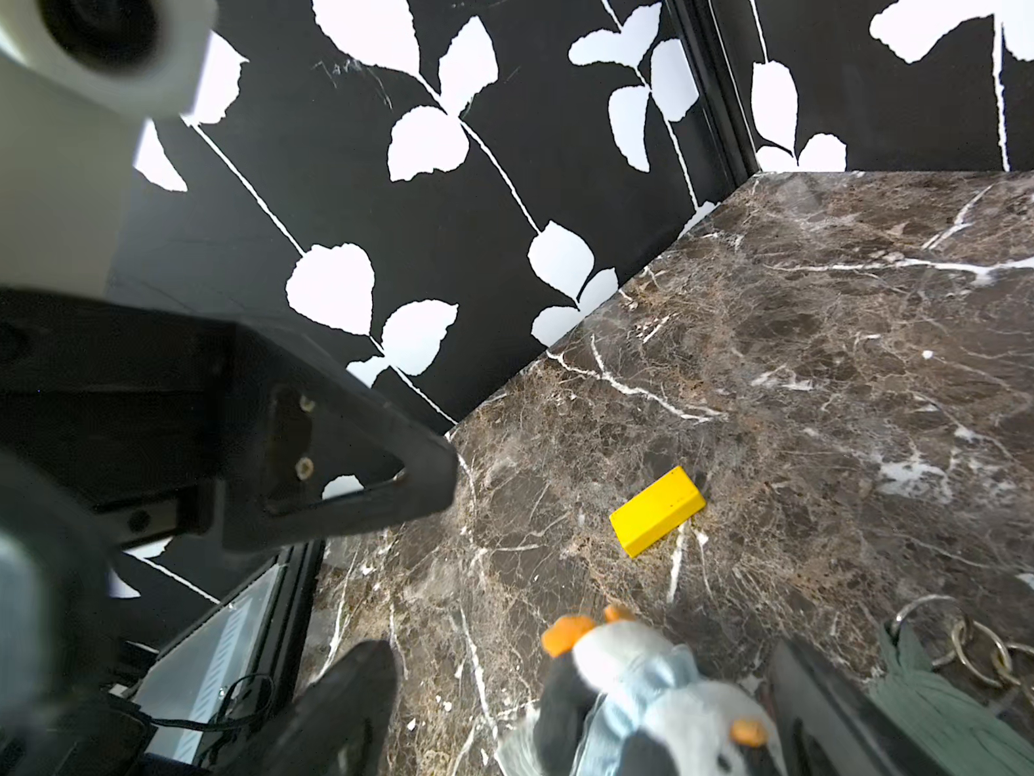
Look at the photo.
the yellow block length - 5.8 centimetres.
